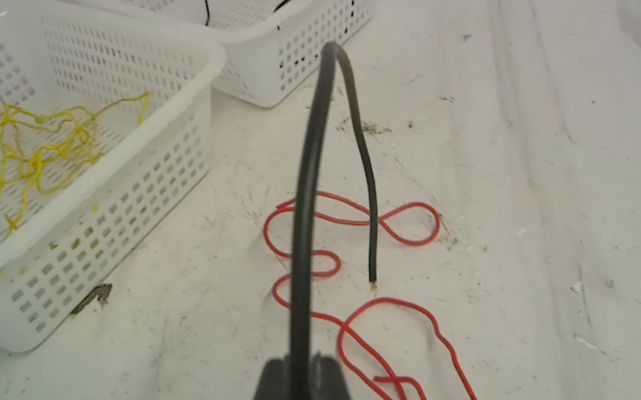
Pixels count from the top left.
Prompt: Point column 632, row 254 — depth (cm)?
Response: 33.9 centimetres.

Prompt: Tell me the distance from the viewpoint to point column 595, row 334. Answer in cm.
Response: 31.4 centimetres.

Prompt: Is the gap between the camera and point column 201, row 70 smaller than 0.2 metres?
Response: No.

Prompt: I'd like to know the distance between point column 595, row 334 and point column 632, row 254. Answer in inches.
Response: 2.3 inches.

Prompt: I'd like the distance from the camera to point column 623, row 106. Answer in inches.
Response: 16.5 inches.

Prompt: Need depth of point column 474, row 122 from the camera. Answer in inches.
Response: 17.3 inches.

